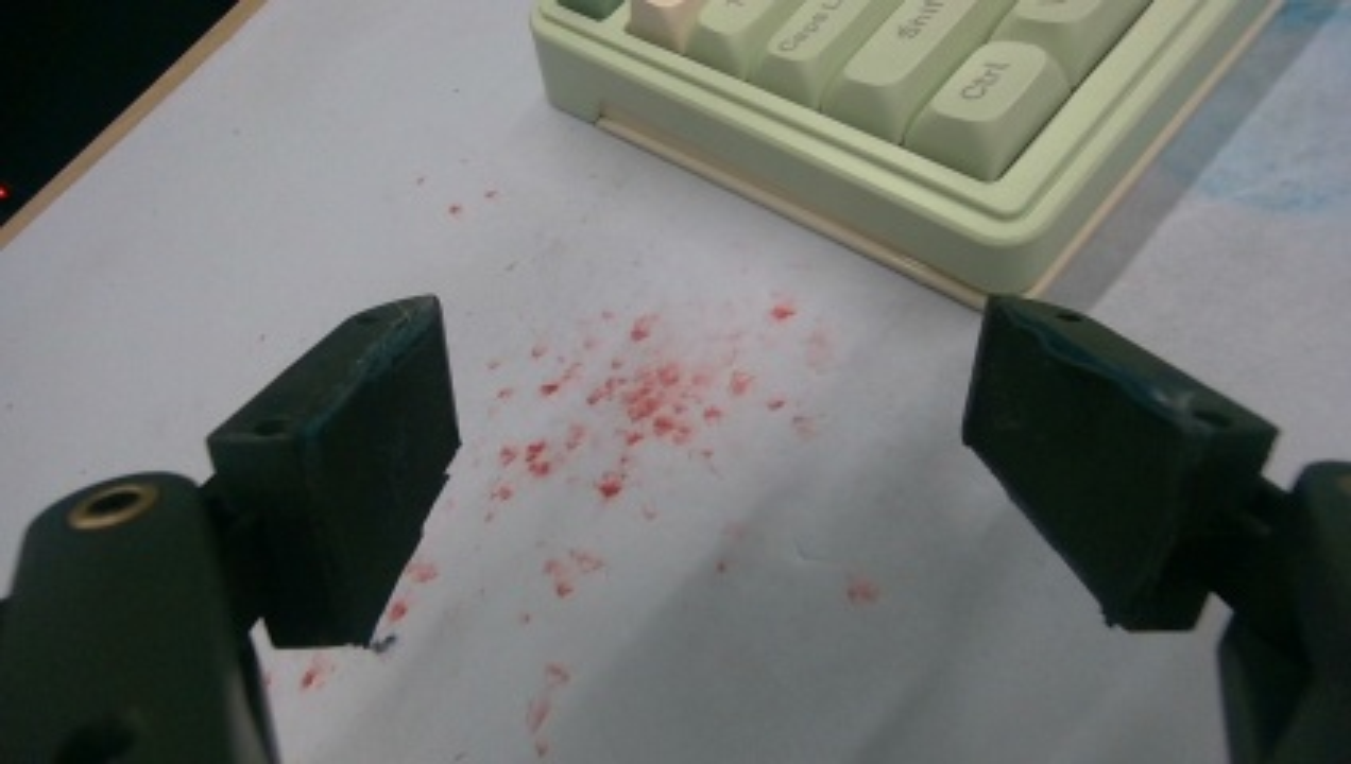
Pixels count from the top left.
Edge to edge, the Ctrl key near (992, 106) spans 23 millimeters.
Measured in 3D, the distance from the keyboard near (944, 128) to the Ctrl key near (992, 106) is 8 millimeters.
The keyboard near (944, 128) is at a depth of 115 millimeters.
